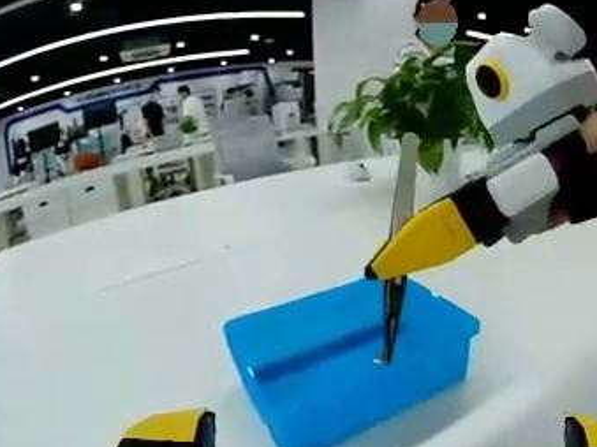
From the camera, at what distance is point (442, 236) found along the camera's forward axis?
0.158m

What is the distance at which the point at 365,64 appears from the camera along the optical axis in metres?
2.847

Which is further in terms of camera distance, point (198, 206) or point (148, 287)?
point (198, 206)

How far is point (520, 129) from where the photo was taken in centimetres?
19.0

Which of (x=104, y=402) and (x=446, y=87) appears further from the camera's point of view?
(x=446, y=87)

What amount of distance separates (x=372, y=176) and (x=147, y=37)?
4965 mm

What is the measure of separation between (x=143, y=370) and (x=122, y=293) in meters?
0.211

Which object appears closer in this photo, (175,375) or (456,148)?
(175,375)

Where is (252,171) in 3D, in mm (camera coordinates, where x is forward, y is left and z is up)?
(2325, 296, 323)

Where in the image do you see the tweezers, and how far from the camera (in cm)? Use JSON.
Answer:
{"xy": [402, 183], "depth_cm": 18.5}

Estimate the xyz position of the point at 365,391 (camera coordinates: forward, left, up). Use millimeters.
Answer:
(212, -38, -104)

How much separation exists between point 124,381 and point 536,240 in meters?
0.570

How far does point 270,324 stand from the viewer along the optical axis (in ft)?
0.994

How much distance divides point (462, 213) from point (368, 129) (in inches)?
26.56

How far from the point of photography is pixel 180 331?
0.390m

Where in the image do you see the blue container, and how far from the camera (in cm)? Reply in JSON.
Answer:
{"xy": [339, 410], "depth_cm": 20.8}

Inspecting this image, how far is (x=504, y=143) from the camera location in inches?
8.32

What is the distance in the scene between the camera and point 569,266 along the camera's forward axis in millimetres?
382

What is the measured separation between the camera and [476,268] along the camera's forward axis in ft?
1.399
